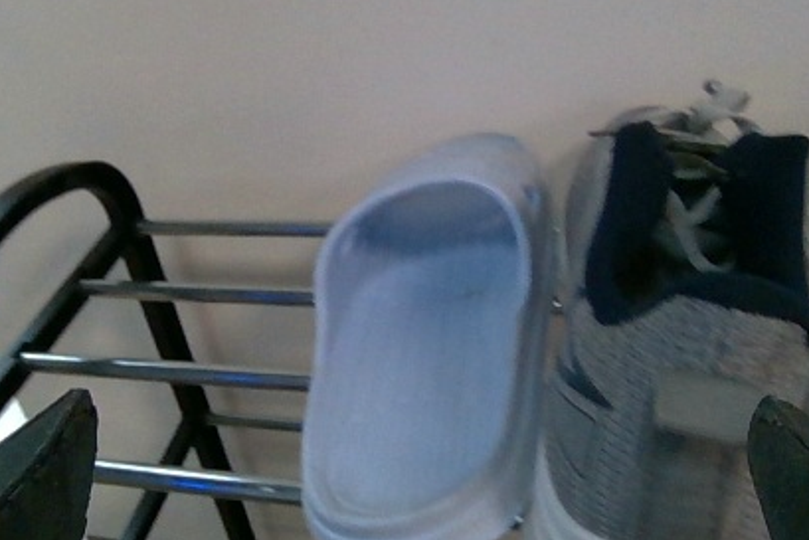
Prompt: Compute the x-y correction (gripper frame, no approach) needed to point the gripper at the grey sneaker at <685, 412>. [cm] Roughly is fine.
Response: Right 6 cm / down 4 cm

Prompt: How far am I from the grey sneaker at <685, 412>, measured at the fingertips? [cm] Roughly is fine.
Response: Approximately 9 cm

